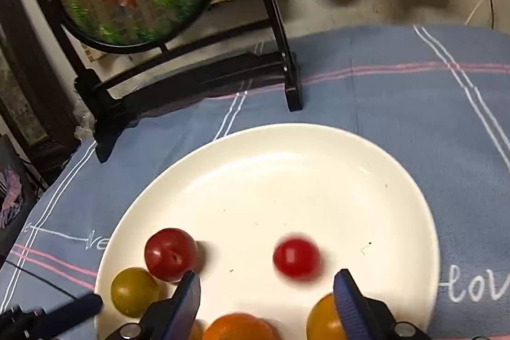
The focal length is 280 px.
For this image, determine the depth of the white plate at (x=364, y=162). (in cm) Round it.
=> 21 centimeters.
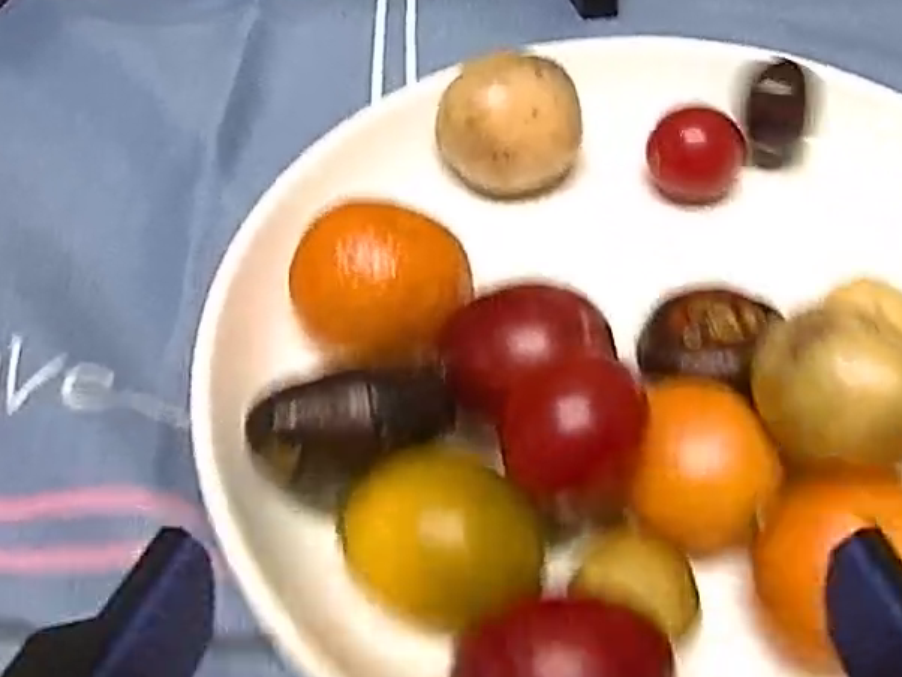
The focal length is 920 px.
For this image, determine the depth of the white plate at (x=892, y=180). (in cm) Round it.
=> 28 centimeters.
